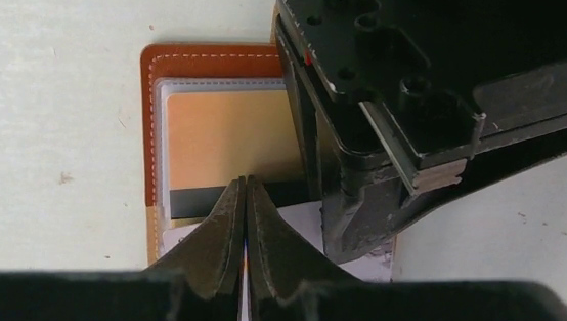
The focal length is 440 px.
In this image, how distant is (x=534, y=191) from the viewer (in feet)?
0.683

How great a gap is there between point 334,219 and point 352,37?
0.178ft

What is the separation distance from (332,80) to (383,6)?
19mm

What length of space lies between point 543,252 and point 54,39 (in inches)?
9.30

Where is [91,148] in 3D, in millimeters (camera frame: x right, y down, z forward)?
(-65, -4, 145)

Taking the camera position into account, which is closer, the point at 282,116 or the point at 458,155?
the point at 458,155

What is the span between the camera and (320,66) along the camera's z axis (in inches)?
3.43

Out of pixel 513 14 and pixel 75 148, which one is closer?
pixel 513 14

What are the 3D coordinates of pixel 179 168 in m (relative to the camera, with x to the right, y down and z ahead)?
(-0.034, 0.003, 0.141)

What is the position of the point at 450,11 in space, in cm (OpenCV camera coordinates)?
(3.1, -2.8, 8.3)

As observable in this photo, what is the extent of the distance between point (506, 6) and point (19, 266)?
171 mm

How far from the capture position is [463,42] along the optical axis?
3.09 inches

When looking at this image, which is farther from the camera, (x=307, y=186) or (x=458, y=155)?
(x=307, y=186)

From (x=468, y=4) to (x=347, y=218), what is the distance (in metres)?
0.060

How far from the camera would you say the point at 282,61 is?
127 millimetres

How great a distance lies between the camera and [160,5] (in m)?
0.131

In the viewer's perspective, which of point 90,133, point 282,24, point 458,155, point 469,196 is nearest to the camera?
point 458,155

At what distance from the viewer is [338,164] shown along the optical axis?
0.101 metres

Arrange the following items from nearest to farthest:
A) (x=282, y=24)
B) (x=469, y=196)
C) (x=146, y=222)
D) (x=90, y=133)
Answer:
(x=282, y=24)
(x=90, y=133)
(x=146, y=222)
(x=469, y=196)

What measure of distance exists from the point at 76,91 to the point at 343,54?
92 mm

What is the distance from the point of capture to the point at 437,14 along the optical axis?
0.273 ft

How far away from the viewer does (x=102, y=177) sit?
5.94 inches

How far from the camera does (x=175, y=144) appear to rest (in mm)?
137
